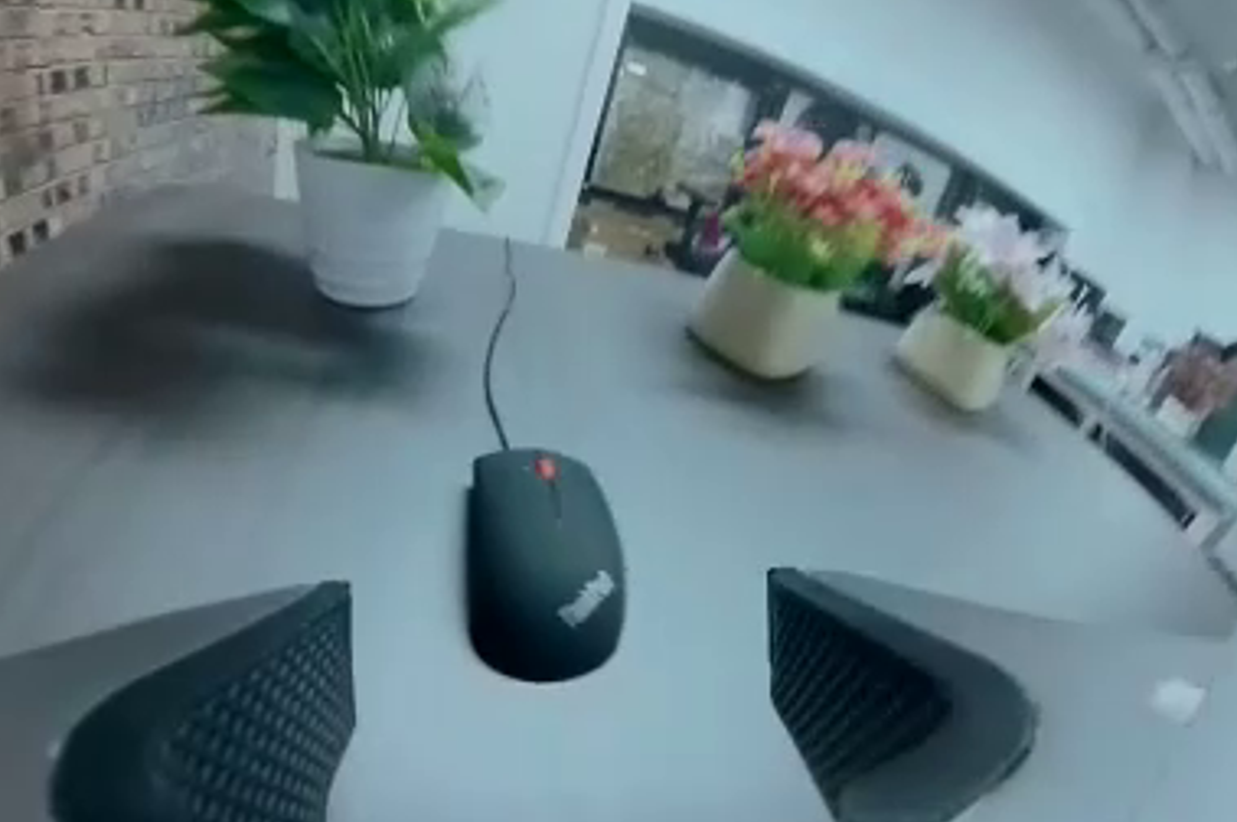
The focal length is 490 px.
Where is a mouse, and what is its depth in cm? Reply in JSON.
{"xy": [543, 539], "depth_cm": 18.5}
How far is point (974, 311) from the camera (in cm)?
46.1
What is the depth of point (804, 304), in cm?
39.3
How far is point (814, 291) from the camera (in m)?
0.392
